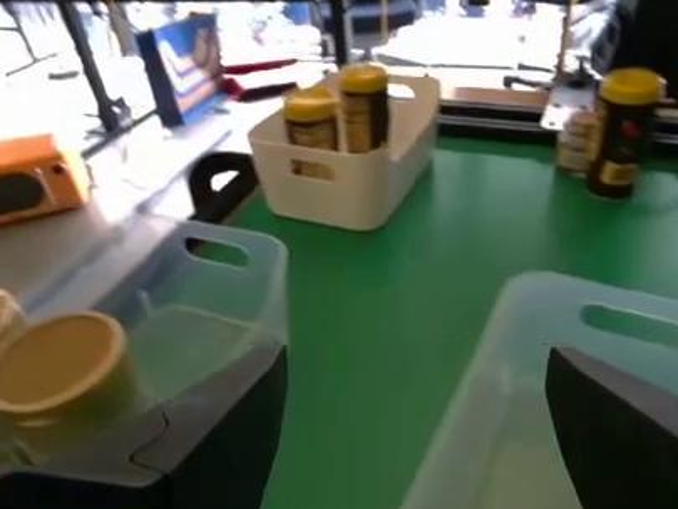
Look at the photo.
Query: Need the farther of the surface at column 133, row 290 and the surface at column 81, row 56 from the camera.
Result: The surface at column 81, row 56.
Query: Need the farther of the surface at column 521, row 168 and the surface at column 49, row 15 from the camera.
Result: The surface at column 49, row 15.
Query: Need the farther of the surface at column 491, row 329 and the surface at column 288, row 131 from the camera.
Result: The surface at column 288, row 131.
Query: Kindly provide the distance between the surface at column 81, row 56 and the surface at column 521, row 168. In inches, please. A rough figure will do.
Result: 111in.
